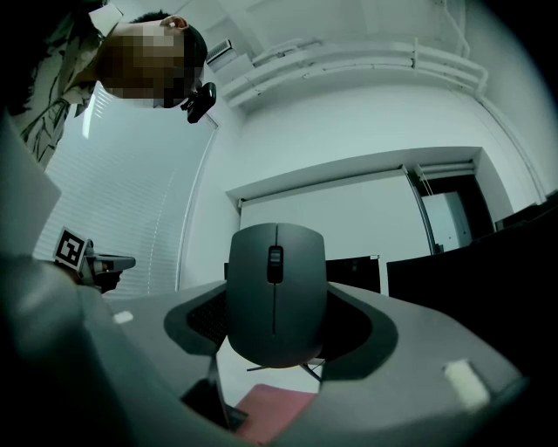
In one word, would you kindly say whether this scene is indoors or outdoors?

Indoors

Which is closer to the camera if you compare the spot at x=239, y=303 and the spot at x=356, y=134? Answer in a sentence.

Of the spot at x=239, y=303 and the spot at x=356, y=134, nearest the camera position is the spot at x=239, y=303.

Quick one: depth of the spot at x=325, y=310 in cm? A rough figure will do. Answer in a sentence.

The spot at x=325, y=310 lies at roughly 8 cm from the camera.

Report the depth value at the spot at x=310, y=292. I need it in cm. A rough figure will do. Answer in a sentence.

The spot at x=310, y=292 has a depth from the camera of 8 cm.

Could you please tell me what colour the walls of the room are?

White or pale grey

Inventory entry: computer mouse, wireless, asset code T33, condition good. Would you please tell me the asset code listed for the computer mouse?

The asset code listed for the computer mouse is T33.

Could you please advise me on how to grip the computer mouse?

Grip it gently by its two sides, avoiding pressure on the buttons and scroll wheel.

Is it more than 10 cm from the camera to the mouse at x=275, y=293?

nope

